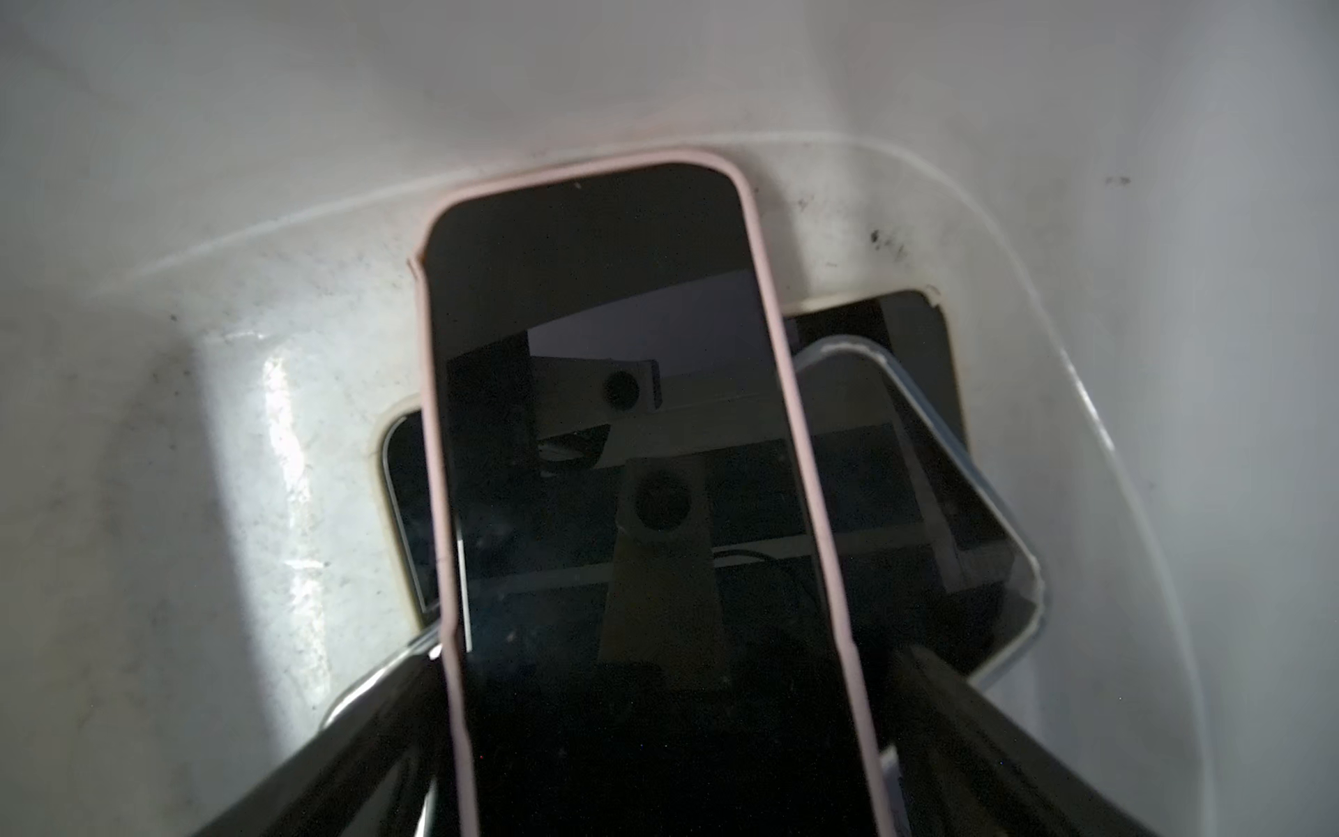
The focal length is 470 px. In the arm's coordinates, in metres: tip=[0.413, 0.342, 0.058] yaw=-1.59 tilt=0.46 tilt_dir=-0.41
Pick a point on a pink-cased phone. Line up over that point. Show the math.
Pink-cased phone: at (453, 658)
Where the gripper would land: (664, 681)
Gap right in the picture ~ -0.041 m
Gap up in the picture ~ 0.004 m
Picture right, in the arm's axes = (cos(yaw), sin(yaw)) = (cos(-1.59), sin(-1.59)) = (-0.019, -1.000)
Picture up, in the arm's axes = (-sin(yaw), cos(yaw)) = (1.000, -0.019)
Move = gap right * picture right + gap up * picture up = -0.041 * (-0.019, -1.000) + 0.004 * (1.000, -0.019) = (0.005, 0.041) m
Goal = tip + move = (0.413, 0.342) + (0.005, 0.041) = (0.418, 0.383) m
Length of the move = sqrt(0.005**2 + 0.041**2) = 0.041 m
Lined up before the move (within 0.02 m)? 0.041 >= 0.02, so no
